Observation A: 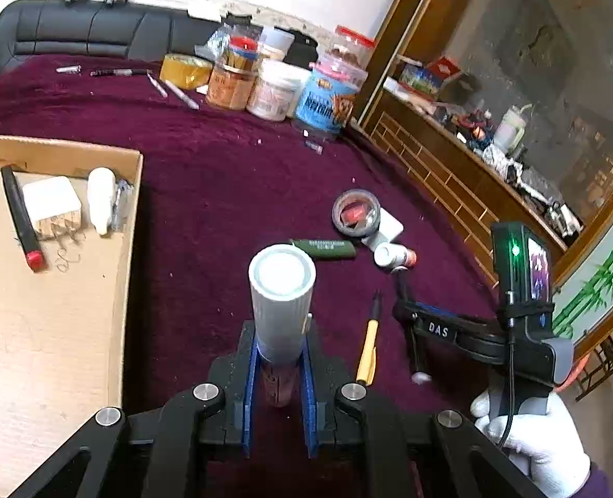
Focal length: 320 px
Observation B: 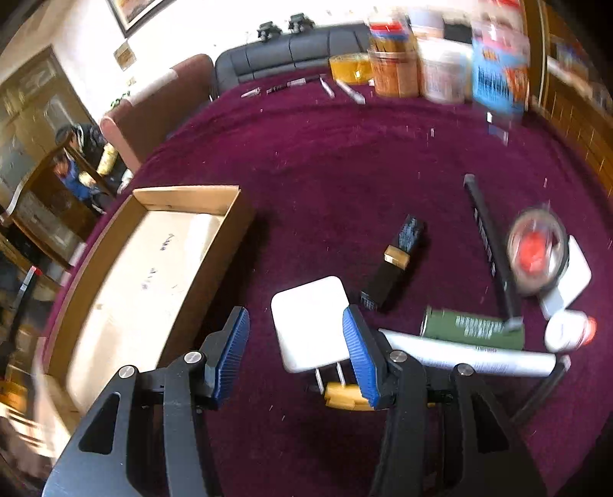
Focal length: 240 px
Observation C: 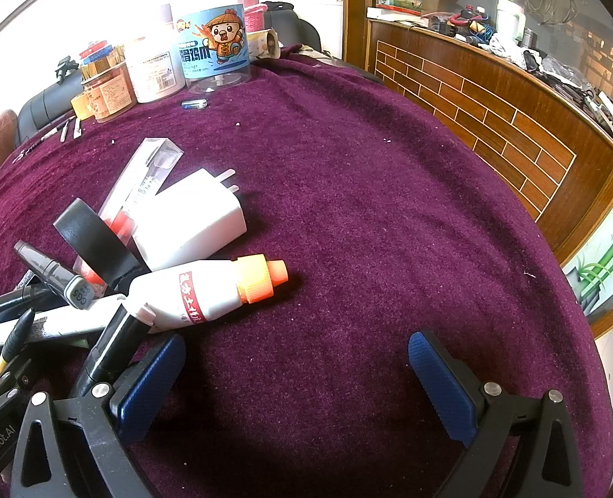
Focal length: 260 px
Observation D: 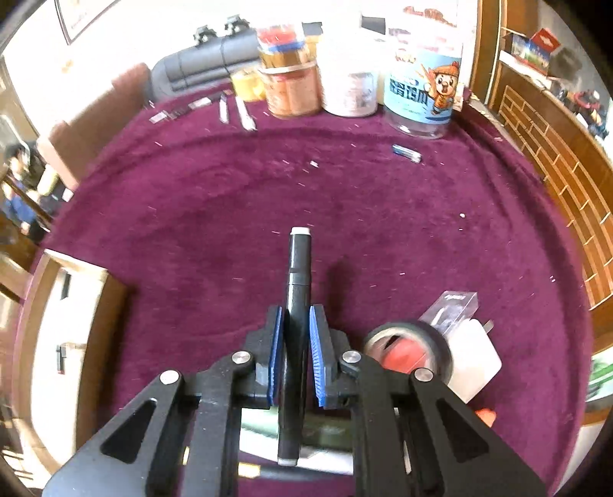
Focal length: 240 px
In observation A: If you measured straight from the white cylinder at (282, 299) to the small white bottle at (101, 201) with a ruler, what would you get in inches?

9.1 in.

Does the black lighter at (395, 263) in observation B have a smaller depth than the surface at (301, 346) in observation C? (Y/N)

N.

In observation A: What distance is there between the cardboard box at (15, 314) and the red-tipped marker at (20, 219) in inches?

3.2 in.

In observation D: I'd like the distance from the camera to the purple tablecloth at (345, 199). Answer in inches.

8.8 in.

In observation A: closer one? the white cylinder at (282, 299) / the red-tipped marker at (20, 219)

The white cylinder.

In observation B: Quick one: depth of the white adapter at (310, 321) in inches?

4.9 in.

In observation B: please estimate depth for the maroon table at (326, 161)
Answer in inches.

9.5 in.

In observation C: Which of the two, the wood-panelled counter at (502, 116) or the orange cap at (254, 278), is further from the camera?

The wood-panelled counter.

